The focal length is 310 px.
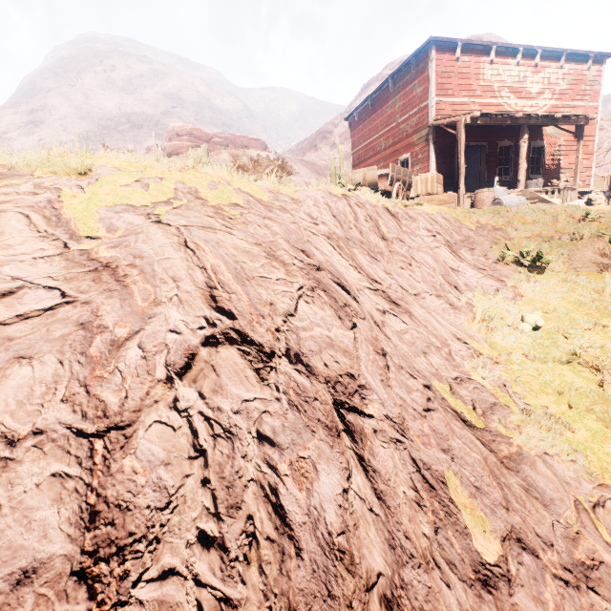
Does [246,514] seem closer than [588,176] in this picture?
Yes

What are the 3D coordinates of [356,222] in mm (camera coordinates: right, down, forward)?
(848, -1372, 5074)

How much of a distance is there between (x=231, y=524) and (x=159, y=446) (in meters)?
0.40

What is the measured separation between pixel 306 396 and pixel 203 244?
4.30 ft

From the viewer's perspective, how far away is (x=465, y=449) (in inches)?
82.7

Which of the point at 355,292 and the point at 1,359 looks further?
the point at 355,292

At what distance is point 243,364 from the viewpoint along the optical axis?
164 cm

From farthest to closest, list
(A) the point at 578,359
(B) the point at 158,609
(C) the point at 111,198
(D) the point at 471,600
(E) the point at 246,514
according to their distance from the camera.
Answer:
(A) the point at 578,359
(C) the point at 111,198
(D) the point at 471,600
(E) the point at 246,514
(B) the point at 158,609

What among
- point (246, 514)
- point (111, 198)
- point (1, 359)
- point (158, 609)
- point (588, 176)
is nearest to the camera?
point (158, 609)

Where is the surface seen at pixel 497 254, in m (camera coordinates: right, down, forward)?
(3.78, -1.00, 6.00)

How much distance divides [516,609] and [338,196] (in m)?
5.15

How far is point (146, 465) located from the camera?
3.71ft

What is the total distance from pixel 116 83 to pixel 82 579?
109 meters

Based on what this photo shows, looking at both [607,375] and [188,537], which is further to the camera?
[607,375]

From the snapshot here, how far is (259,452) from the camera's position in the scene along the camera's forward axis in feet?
4.40

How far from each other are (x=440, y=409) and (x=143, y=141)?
271ft

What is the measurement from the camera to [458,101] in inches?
520

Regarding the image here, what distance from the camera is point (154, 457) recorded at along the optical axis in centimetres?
116

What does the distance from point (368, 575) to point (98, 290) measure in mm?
1860

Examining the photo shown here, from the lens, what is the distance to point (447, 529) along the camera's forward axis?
5.31 feet

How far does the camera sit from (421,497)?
5.52 ft

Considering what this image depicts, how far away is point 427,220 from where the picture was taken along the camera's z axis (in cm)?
660

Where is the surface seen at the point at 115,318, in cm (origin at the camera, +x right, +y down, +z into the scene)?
(-96, 7, 154)
